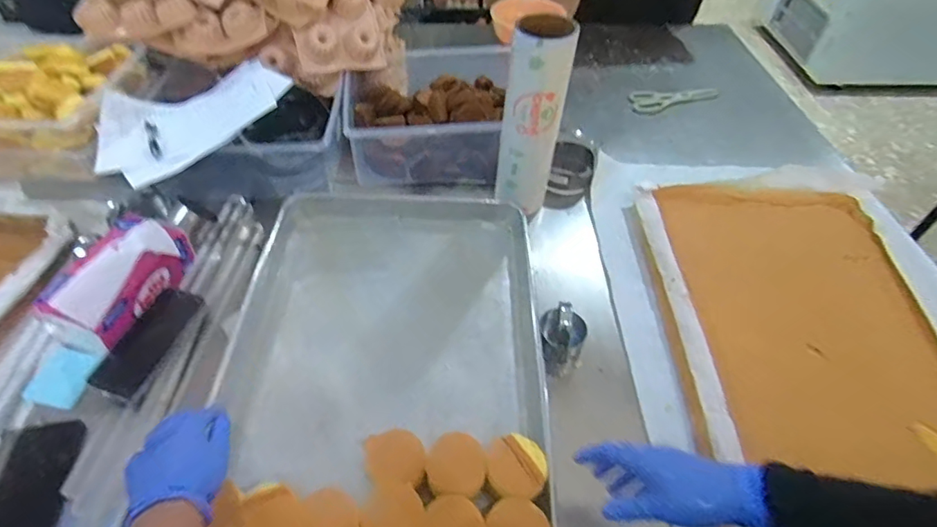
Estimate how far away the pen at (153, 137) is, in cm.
85.0
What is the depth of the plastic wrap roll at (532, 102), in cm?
79.1
